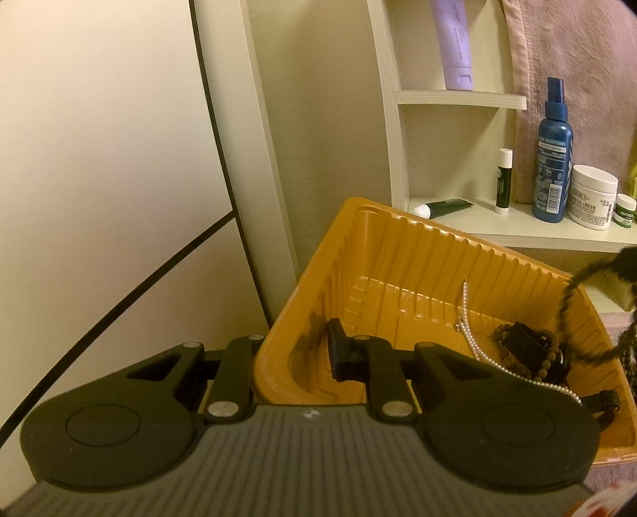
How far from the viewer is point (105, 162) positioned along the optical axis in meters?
0.30

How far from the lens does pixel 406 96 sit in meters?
0.27

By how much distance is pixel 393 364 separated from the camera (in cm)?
7.0

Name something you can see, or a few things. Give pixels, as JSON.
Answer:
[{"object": "yellow tray", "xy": [398, 278]}, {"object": "pearl necklace", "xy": [478, 350]}]

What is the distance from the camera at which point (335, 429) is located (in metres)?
0.04

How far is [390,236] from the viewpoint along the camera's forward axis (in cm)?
23.8

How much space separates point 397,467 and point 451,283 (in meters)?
0.23

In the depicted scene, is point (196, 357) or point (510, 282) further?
point (510, 282)

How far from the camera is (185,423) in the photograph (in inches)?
1.61

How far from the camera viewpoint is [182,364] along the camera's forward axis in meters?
0.07

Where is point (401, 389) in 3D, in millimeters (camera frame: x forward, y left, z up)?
(56, -21, -33)

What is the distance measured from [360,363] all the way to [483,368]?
0.04 metres

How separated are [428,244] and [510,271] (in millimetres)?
91

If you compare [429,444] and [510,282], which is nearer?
[429,444]

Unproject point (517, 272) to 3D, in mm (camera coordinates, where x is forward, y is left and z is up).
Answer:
(198, -195, -14)

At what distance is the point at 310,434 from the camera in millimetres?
43

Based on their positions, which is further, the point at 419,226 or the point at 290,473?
the point at 419,226

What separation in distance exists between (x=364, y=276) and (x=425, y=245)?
0.231ft
